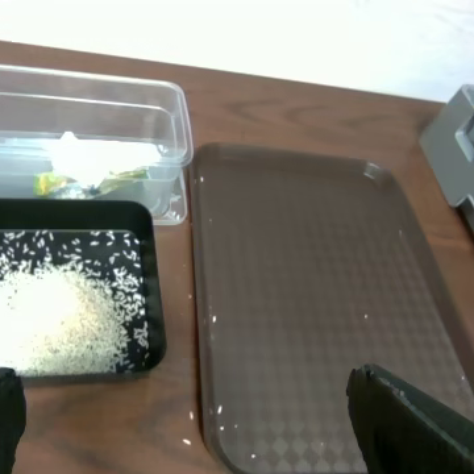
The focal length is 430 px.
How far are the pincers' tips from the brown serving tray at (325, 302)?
roughly 0.405 meters
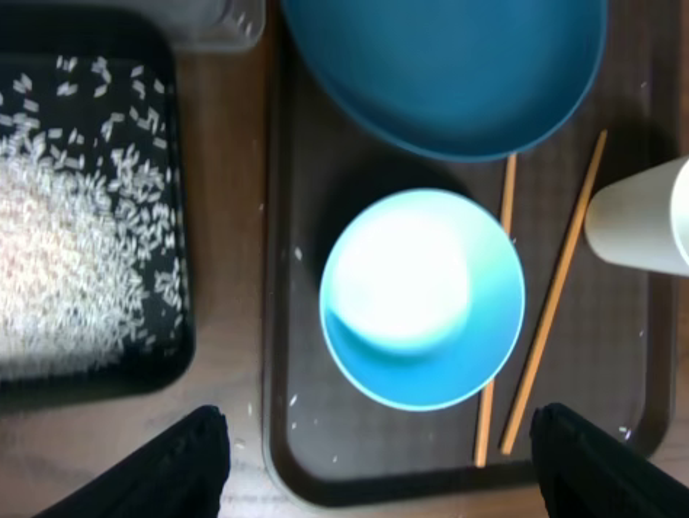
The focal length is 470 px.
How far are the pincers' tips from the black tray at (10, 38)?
roughly 0.265 meters
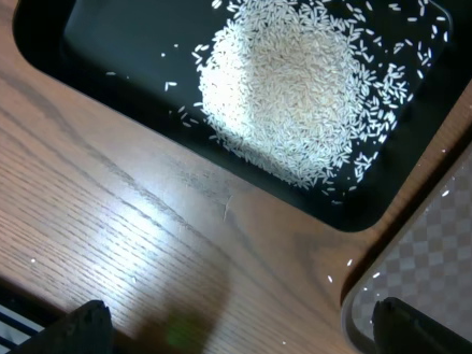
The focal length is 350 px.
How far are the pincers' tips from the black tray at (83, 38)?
roughly 0.239 meters
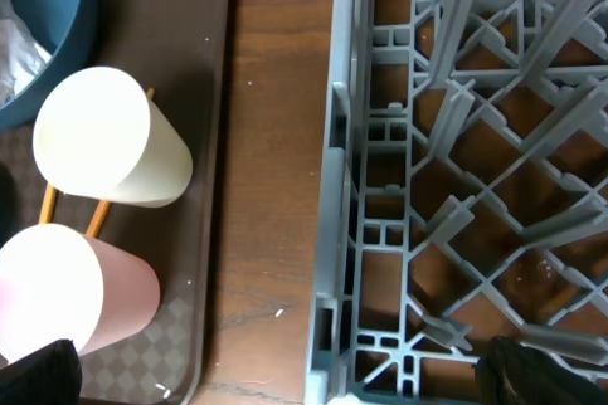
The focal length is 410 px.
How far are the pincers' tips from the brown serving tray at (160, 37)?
roughly 0.313 meters
